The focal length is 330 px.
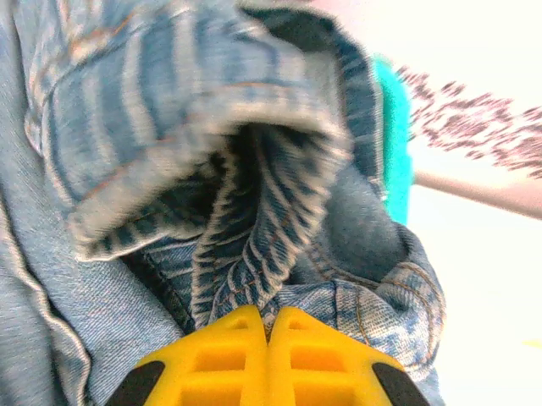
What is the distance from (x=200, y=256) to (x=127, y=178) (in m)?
0.044

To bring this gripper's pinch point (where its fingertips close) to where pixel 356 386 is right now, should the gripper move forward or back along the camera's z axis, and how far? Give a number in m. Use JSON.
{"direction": "back", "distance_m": 0.036}

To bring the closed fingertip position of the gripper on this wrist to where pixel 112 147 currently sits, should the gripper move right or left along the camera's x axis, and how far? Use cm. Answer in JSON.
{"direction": "left", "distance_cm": 4.4}

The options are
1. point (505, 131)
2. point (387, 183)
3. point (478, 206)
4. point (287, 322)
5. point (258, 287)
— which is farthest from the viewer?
point (478, 206)

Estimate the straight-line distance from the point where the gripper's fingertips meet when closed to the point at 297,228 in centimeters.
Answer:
3.0

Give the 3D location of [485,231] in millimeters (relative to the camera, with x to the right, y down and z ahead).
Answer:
(201, 23, 301)

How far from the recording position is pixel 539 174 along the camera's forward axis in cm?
27.7

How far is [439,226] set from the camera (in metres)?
0.297

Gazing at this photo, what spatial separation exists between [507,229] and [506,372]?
0.123m

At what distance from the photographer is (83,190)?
9.8cm

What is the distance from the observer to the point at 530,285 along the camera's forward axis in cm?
29.1

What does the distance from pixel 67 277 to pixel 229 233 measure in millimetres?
61

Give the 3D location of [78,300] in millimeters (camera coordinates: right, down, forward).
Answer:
(-69, 35, 121)

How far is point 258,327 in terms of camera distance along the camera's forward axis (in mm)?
79

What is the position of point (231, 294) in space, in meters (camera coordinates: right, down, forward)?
(-0.012, 0.031, 0.117)

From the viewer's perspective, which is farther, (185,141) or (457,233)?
(457,233)

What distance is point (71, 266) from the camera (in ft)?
0.394

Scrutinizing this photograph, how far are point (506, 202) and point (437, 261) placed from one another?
0.098 metres

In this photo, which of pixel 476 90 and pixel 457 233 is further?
pixel 457 233

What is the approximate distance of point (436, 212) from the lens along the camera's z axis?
0.987ft

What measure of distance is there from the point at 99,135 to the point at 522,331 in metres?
0.346

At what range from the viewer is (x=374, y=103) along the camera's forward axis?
16.6 centimetres

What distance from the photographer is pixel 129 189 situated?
0.306 feet

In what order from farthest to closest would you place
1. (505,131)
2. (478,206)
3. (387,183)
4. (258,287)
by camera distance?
(478,206), (505,131), (387,183), (258,287)

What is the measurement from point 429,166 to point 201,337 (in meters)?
0.286

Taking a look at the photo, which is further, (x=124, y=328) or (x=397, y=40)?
(x=397, y=40)

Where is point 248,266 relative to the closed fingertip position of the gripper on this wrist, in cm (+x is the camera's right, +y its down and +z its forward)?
(-0.7, -1.3, 2.1)
